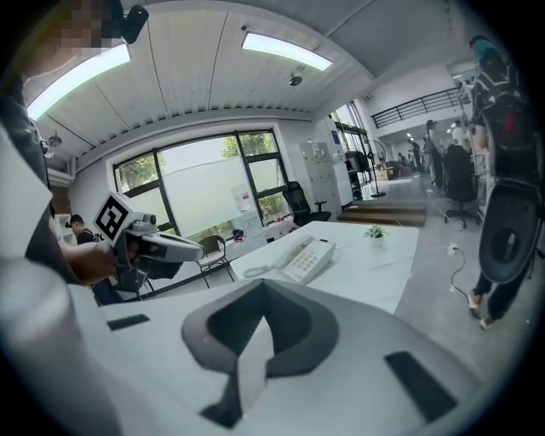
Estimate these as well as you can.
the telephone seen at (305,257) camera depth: 0.5 m
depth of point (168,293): 1.8 m
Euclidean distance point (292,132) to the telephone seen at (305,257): 3.2 m
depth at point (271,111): 2.4 m
